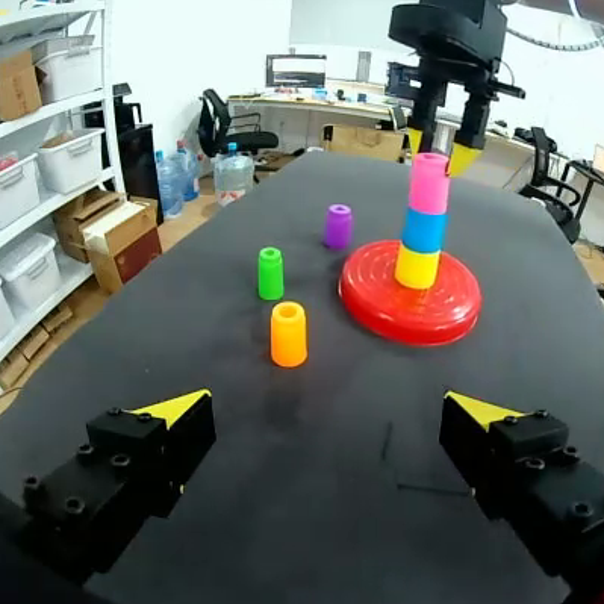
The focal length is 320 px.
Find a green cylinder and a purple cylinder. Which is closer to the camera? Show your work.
Green cylinder: at (270, 256), depth ≈ 33.2 cm
Purple cylinder: at (338, 236), depth ≈ 45.2 cm
Comparison: 33.2 < 45.2
Closer: green cylinder
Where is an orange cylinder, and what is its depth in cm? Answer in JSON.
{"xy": [288, 324], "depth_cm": 25.5}
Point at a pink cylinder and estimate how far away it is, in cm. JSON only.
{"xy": [429, 173], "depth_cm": 28.1}
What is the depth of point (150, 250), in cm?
138.2
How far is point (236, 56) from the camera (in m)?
2.351
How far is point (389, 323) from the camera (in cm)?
31.5
